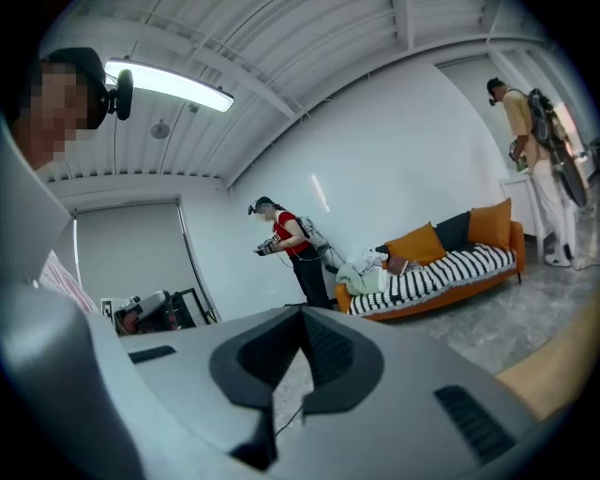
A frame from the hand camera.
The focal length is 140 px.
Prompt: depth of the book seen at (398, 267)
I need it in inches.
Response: The book seen at (398, 267) sits about 42.9 in away.

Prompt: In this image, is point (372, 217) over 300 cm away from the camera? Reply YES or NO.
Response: NO

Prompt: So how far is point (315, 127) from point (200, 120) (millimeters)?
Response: Estimated: 1422 mm.

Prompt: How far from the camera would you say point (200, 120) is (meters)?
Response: The camera is 1.123 m from point (200, 120).

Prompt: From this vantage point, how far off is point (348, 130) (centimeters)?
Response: Maybe 140.1 cm.

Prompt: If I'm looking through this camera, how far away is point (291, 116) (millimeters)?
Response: Approximately 1497 mm.

